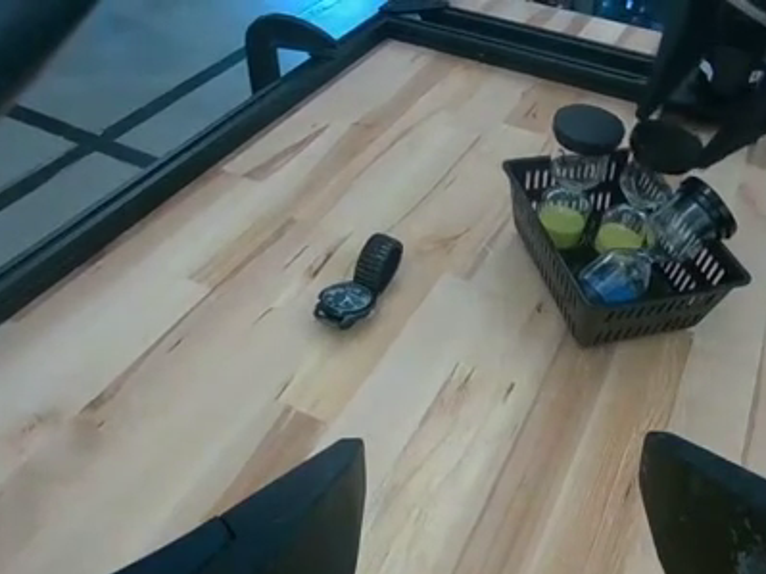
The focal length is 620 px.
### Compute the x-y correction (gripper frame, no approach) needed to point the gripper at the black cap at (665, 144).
11.8 cm to the right / 4.5 cm up

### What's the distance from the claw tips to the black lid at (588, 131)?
about 33.0 cm

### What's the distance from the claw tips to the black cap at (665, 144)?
about 32.8 cm

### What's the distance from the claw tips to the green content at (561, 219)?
about 35.0 cm

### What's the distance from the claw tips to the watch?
about 30.5 cm

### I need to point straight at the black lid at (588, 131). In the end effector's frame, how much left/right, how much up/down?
7.4 cm to the right / 5.2 cm up

